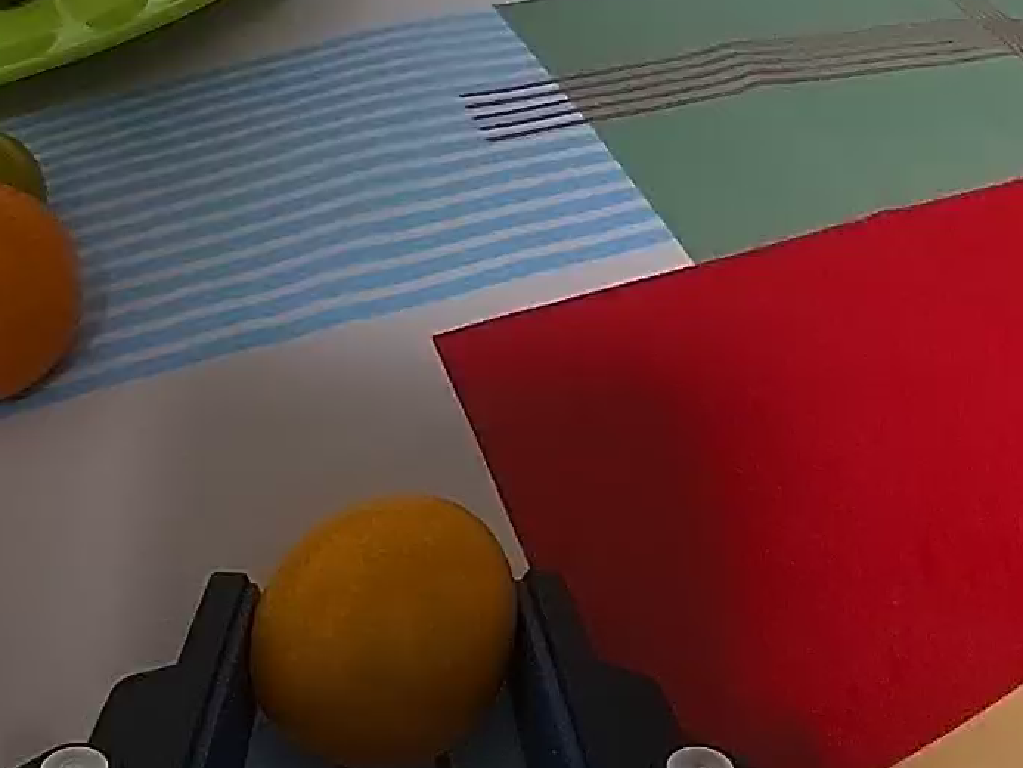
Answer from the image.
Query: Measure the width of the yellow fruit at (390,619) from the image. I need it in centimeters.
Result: 3.1 centimeters
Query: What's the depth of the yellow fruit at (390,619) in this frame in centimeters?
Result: 10.0 centimeters
